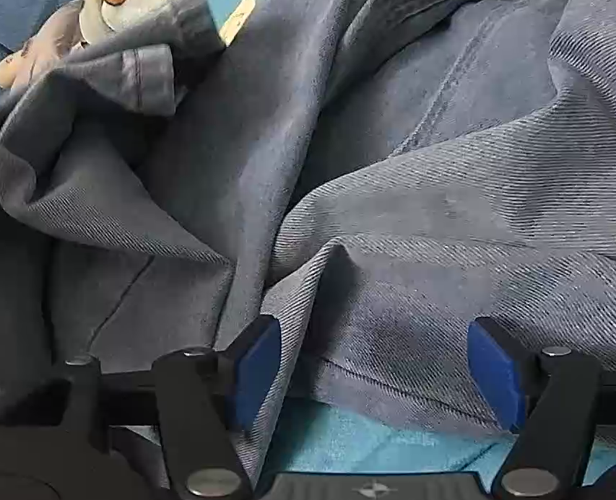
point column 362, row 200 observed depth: 0.16 m
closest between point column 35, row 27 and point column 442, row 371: Point column 442, row 371
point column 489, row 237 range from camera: 0.14 m
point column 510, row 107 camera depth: 0.17 m
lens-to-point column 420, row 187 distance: 0.15 m
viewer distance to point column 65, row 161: 0.22 m
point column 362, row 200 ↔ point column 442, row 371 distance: 0.06 m
